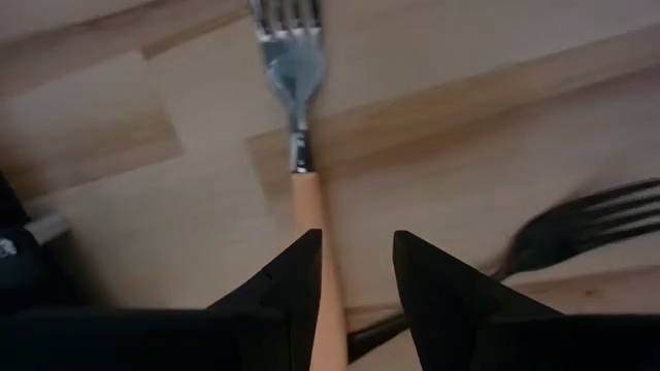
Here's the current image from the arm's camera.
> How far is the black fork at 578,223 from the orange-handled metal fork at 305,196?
0.112 m
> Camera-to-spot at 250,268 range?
0.166 m
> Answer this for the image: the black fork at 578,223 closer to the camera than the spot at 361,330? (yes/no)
yes
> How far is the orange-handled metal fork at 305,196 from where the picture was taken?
0.147 m
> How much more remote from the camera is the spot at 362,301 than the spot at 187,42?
0.034 m
